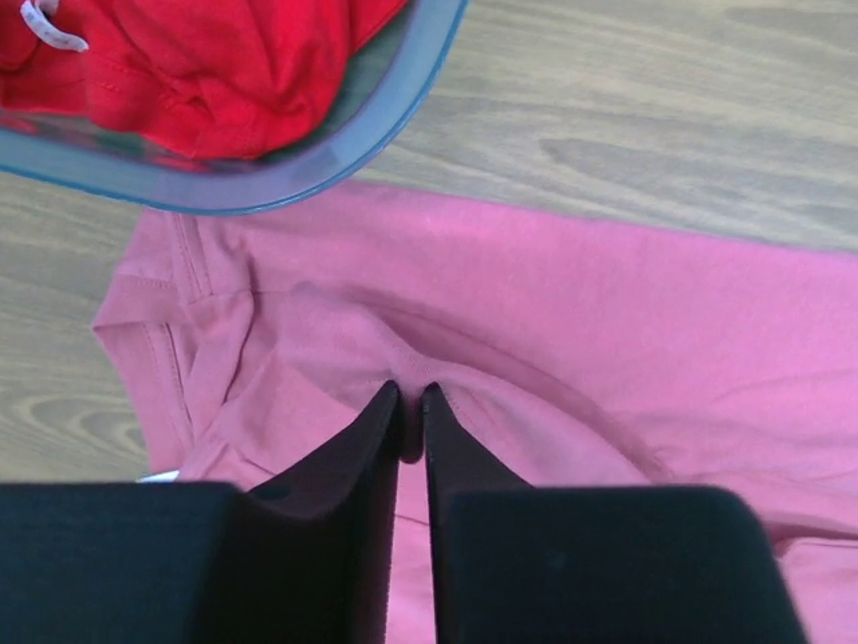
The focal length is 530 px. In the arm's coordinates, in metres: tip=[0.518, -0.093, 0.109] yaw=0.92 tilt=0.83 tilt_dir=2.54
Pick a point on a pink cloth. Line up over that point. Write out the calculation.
Pink cloth: at (609, 354)
Where the gripper would land: (425, 368)
Offset right in the image ≈ 0.078 m
Offset up in the image ≈ 0.003 m
Image right, in the arm's axes = (cos(yaw), sin(yaw)) = (cos(0.92), sin(0.92)) = (0.606, 0.796)
Image up, in the arm's axes = (-sin(yaw), cos(yaw)) = (-0.796, 0.606)
Move = offset right × image right + offset up × image up = 0.078 × (0.606, 0.796) + 0.003 × (-0.796, 0.606) = (0.045, 0.064) m
Target = tip + move = (0.518, -0.093) + (0.045, 0.064) = (0.563, -0.029) m
Length of the move = √(0.045² + 0.064²) = 0.078 m
Already lined up (within 0.02 m)? 0.078 ≥ 0.02, so no
